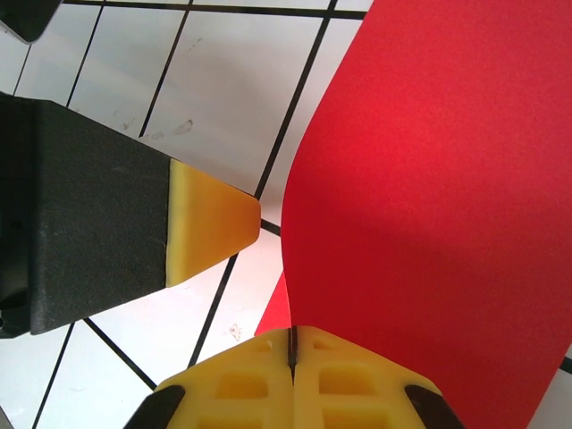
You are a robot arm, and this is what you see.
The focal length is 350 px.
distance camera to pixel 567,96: 111 millimeters.
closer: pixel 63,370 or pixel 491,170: Pixel 491,170.
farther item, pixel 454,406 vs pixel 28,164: Pixel 454,406.
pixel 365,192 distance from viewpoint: 133 millimeters.
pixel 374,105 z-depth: 137 millimeters.
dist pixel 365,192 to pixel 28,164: 105 millimeters.
